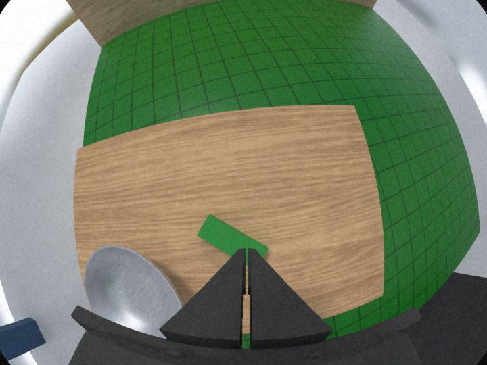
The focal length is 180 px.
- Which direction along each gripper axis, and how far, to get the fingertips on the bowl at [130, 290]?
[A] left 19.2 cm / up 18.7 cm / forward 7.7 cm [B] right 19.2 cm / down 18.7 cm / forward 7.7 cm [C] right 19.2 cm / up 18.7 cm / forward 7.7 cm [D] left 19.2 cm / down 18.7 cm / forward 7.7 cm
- [D]
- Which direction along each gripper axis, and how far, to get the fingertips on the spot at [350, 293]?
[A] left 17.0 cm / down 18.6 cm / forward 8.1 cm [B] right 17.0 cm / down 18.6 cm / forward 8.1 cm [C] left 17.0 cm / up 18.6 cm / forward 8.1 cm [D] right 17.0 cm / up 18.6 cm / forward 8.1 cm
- [B]
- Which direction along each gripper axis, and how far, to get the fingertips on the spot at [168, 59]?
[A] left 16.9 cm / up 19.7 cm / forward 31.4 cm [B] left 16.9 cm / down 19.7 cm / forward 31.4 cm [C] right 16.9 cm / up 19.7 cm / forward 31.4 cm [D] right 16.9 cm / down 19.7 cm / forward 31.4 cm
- [A]
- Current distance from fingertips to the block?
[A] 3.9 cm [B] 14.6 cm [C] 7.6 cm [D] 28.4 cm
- [B]
